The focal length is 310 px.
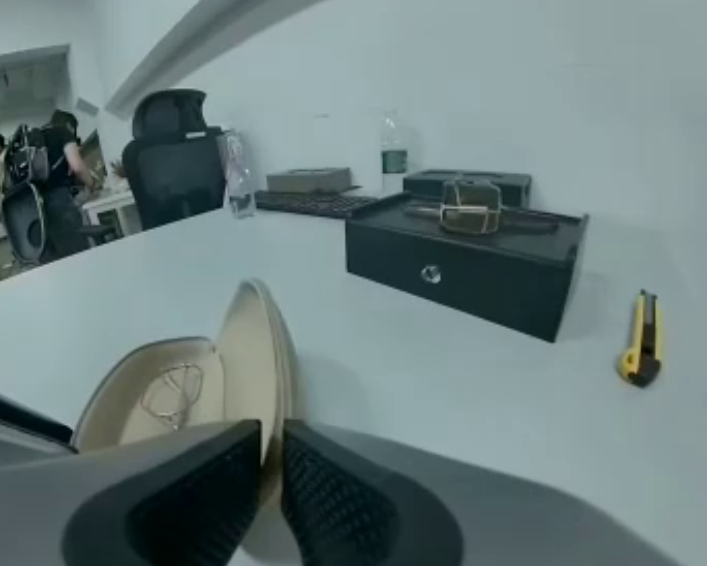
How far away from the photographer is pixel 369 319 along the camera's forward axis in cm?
30.9

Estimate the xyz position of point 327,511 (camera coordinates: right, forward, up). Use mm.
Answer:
(-5, 83, -69)

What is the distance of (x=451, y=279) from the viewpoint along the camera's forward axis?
30.4cm

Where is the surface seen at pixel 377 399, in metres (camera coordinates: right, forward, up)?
(0.018, 0.217, -0.082)

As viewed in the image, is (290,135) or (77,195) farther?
(77,195)

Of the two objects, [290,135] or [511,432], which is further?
[290,135]

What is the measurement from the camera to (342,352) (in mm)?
265

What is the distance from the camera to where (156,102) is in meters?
0.80

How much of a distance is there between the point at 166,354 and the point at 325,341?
0.14 m

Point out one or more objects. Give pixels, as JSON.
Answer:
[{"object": "lid", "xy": [259, 341]}]

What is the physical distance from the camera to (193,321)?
30.9cm

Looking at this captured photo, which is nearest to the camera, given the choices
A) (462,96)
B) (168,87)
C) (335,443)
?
(335,443)

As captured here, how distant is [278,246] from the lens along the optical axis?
1.690ft

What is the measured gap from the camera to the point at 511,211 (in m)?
0.34

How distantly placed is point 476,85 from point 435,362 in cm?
64.6

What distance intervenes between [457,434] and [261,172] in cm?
121.2

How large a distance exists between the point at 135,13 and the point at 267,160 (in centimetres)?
123.1

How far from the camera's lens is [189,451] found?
75mm
